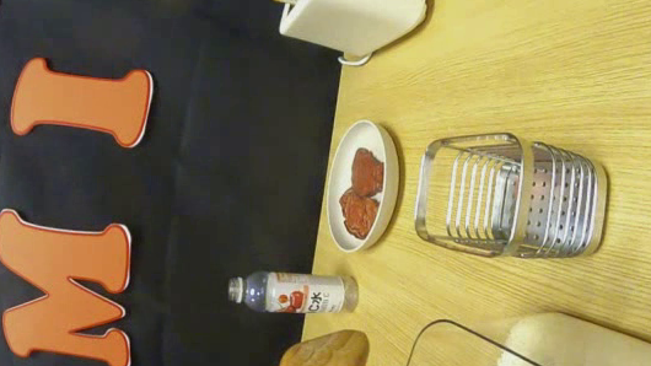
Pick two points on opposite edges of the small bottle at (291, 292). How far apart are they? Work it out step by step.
Actual size ≈ 18.3 cm
Endpoints: (229, 292), (356, 292)
Size in pixels = 356 - 229 = 127 px
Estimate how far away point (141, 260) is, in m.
0.710
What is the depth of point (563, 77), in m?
0.248
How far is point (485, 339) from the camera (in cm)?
30.4
